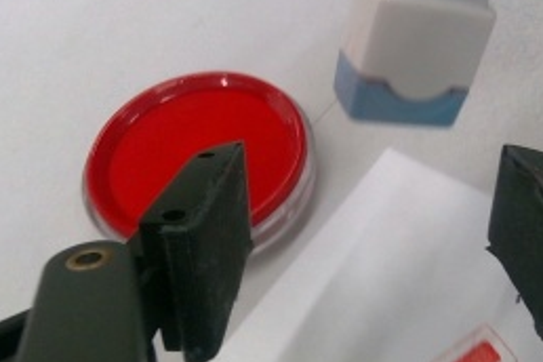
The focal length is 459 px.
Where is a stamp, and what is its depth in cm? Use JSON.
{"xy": [415, 47], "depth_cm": 8.5}
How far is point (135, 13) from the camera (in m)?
0.23
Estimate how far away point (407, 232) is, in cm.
15.3
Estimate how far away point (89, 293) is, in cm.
6.6
